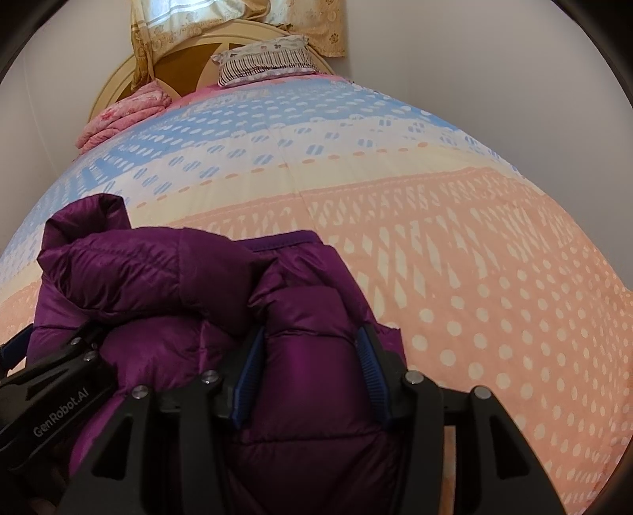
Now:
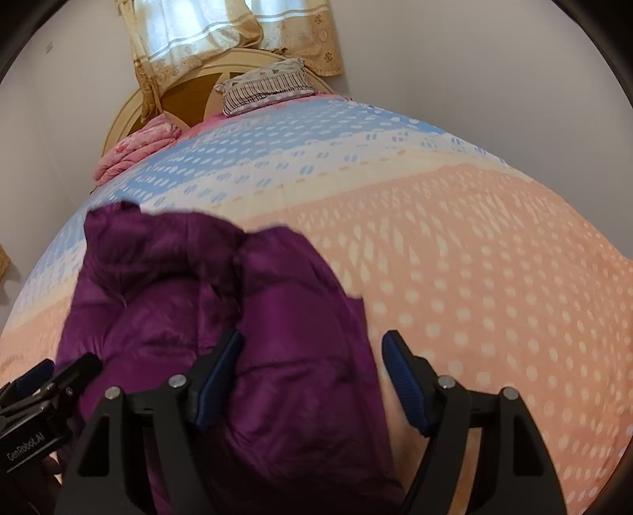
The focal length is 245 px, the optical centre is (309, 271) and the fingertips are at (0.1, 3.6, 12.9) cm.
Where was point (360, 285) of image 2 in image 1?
[395, 309]
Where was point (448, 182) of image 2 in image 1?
[476, 187]
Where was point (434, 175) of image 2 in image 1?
[460, 176]
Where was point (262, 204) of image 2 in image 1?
[262, 185]
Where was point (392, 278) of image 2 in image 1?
[432, 302]
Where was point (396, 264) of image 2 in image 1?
[435, 284]
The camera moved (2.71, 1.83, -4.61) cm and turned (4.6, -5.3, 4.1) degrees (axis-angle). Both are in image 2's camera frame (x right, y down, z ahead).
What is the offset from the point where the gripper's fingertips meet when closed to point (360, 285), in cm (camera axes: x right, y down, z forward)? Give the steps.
Match in image 1: (395, 309)
Lens distortion: small
With the camera's turn undone = (395, 309) rotated by (-4.6, 5.3, -4.1) degrees = (426, 324)
Parallax in x = 426 - 360 = 66 px
Pixels from centre = 426 - 309 = 117 px
Depth = (focal length × move right - pixels from centre × move ahead) / parallax = (245 × 2.71 - 117 × (-4.61)) / 66 = (663.95 - (-539.37)) / 66 = 1203.32 / 66 = 18.2 cm
Right of the camera = (x - centre x) × depth / focal length = (360 - 309) × 18.2 / 245 = 3.8 cm
Down from the camera = (y - centre y) × depth / focal length = (285 - 271) × 18.2 / 245 = 1.0 cm
Offset = (right, down, depth) - fingertips = (3.8, 1.0, 18.2) - (0.1, 3.6, 12.9) = (3.7, -2.6, 5.3) cm
Between the fingers? no
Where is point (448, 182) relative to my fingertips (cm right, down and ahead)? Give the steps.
Match in image 1: (476, 187)
Lens distortion: too large to triangulate
Depth ≈ 24.9 cm
Right of the camera ≈ 17.1 cm
Down from the camera ≈ -10.9 cm
Offset = (right, down, depth) - fingertips = (17.1, -10.9, 24.9) - (0.1, 3.6, 12.9) = (17.0, -14.5, 12.0) cm
Between the fingers? no
